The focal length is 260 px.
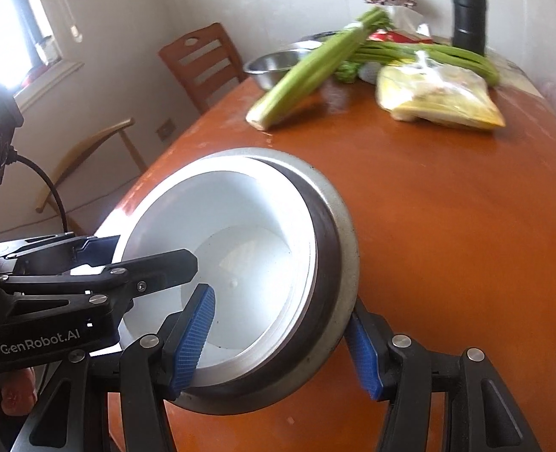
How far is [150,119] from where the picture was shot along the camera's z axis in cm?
107.1

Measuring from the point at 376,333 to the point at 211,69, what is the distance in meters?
1.295

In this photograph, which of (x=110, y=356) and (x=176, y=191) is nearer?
(x=110, y=356)

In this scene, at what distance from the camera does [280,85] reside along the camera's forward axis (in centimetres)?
37.6

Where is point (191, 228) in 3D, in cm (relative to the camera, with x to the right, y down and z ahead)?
(-5.1, 0.2, 15.0)

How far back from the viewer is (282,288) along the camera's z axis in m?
0.131

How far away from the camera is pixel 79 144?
28.86 inches

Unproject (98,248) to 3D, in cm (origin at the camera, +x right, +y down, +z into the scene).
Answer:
(-11.5, 1.5, 14.0)

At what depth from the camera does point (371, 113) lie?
0.386 metres

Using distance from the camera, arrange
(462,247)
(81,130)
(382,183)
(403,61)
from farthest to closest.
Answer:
(81,130), (403,61), (382,183), (462,247)

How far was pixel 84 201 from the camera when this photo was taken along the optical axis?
82.0cm

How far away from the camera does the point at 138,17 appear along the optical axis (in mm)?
796

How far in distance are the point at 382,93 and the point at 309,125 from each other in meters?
0.133

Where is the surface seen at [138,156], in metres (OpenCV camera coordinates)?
(-0.550, -0.273, 0.909)

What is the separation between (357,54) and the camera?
418 millimetres

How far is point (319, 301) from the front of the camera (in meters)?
0.091

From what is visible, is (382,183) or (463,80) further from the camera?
(463,80)

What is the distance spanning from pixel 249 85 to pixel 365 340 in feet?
2.072

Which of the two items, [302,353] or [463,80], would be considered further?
[463,80]

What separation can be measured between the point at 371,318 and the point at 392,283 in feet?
0.459

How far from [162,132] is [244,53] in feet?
1.884

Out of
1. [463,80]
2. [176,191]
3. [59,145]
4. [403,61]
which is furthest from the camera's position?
[59,145]

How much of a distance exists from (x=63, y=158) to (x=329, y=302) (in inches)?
41.86
